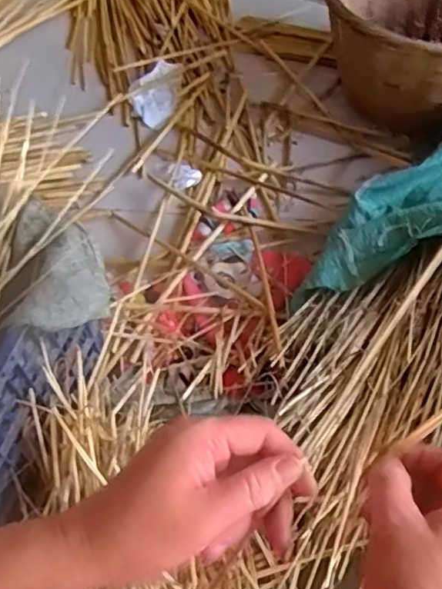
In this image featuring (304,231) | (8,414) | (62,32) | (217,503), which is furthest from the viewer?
(62,32)

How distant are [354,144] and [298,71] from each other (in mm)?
227

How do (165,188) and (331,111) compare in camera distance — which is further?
(331,111)

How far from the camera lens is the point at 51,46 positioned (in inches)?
53.18

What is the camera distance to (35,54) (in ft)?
4.389

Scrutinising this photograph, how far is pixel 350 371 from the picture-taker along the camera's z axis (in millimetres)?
772

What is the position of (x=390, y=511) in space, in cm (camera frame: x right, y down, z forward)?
(8.4, 10.8, 28.3)

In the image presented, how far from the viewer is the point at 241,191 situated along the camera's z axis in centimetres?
110.7

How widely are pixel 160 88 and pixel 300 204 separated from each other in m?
0.399

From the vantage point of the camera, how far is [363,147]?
117.2 cm

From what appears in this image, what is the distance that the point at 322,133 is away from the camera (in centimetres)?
117.3

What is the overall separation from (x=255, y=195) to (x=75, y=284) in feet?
1.690

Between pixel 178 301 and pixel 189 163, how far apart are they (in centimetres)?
31.6

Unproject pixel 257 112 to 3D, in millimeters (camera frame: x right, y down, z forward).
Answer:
(75, -362, 1197)

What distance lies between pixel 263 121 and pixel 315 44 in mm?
273

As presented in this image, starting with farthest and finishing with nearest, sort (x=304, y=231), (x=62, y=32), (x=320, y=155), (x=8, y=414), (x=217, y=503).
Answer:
1. (x=62, y=32)
2. (x=320, y=155)
3. (x=304, y=231)
4. (x=8, y=414)
5. (x=217, y=503)

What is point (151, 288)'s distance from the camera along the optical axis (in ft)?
3.123

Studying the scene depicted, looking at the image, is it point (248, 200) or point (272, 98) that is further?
point (272, 98)

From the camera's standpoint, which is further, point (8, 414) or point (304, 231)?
point (304, 231)

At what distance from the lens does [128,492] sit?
0.971 feet

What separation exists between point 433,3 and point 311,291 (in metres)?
0.784

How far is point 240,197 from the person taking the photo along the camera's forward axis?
1.084m

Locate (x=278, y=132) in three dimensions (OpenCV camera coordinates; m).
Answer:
(0.115, -0.317, 1.172)
